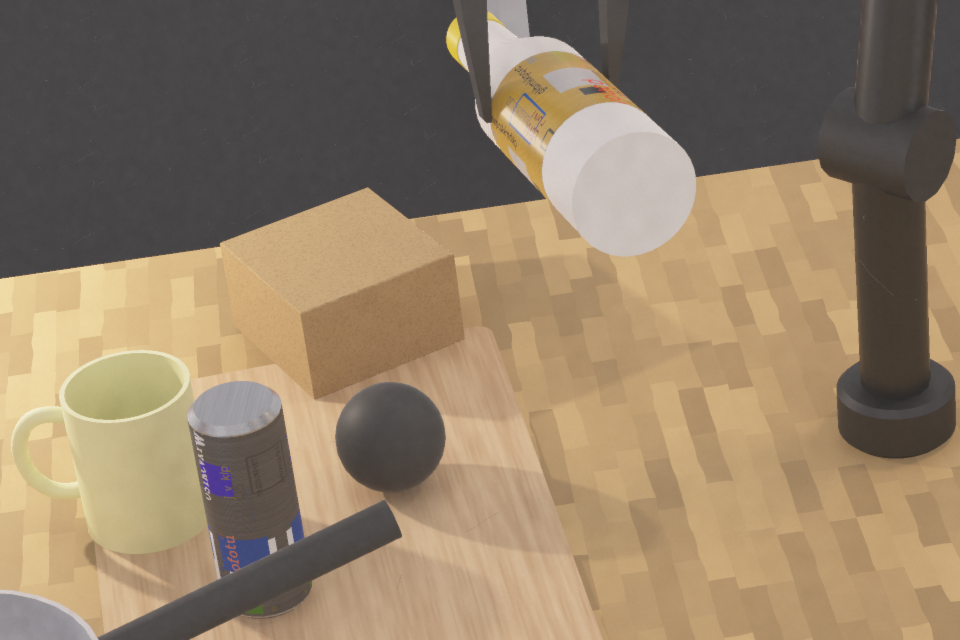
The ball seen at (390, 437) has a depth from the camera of one hundred seventy centimetres.
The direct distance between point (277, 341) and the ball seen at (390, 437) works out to nineteen centimetres.
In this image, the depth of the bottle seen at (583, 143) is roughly one hundred twenty-nine centimetres.
